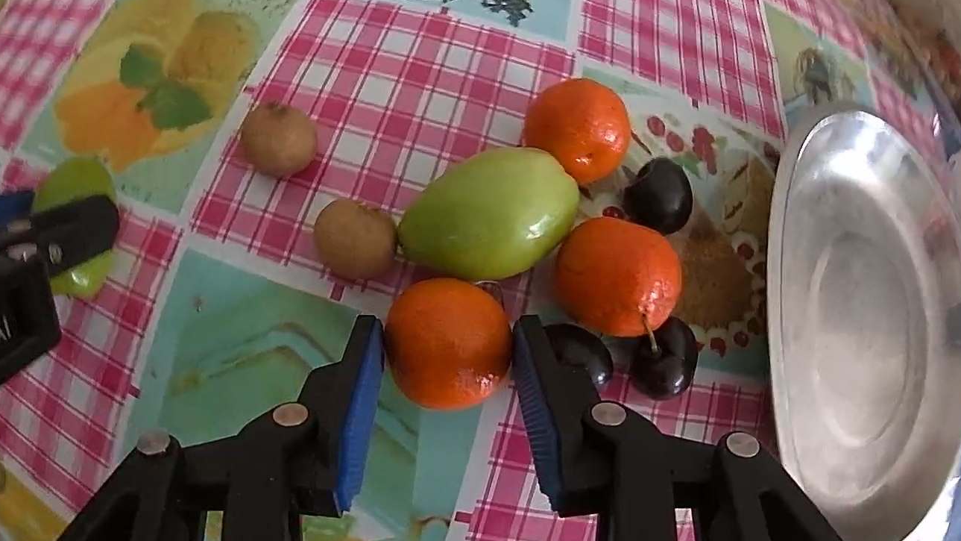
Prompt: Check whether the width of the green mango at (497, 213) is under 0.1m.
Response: yep

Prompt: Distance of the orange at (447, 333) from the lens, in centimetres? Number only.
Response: 11

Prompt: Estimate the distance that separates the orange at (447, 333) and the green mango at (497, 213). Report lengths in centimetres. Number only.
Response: 4

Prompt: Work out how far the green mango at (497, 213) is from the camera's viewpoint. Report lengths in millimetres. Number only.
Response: 125

